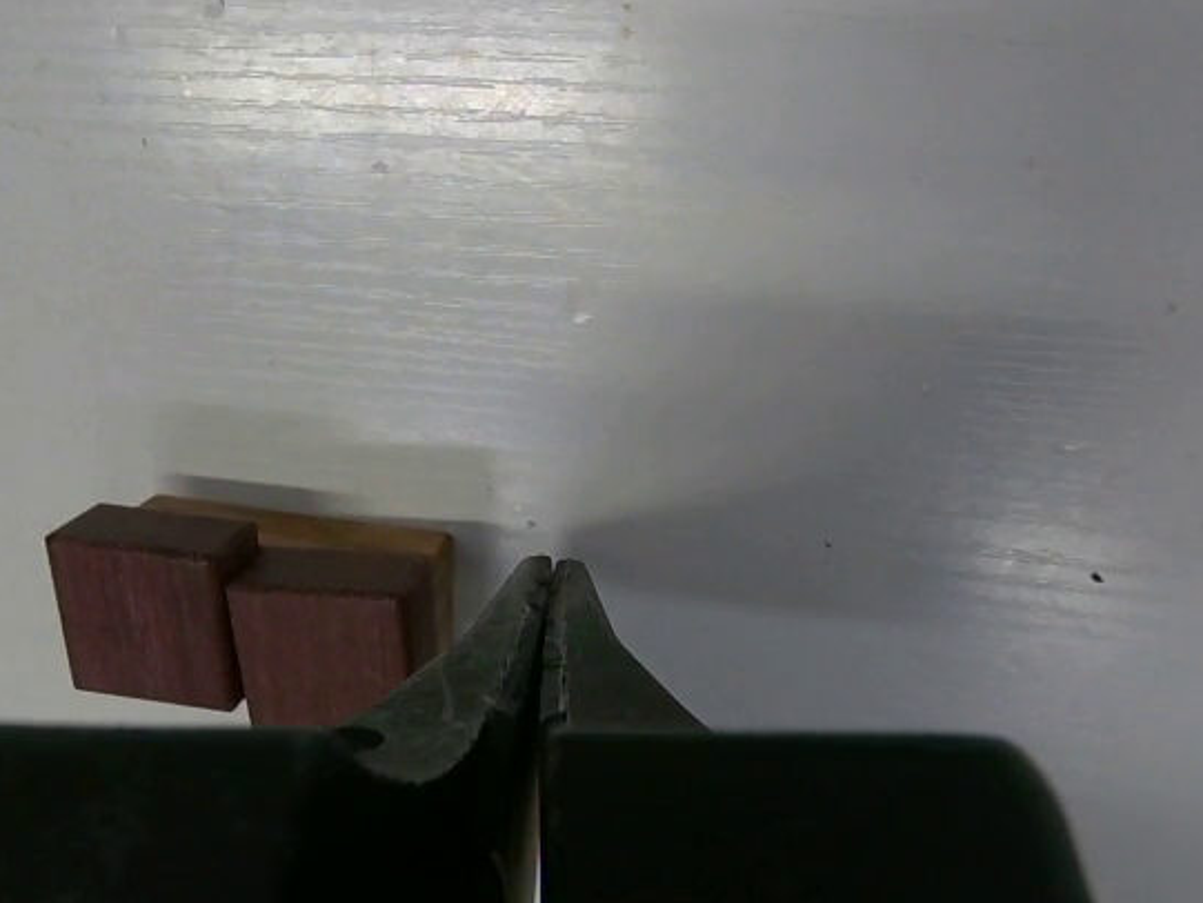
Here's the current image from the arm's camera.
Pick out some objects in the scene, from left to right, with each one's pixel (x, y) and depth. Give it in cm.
1. dark brown wooden block: [143, 601], 13.9 cm
2. light brown wooden block: [274, 528], 15.6 cm
3. dark brown wooden block: [323, 637], 13.7 cm

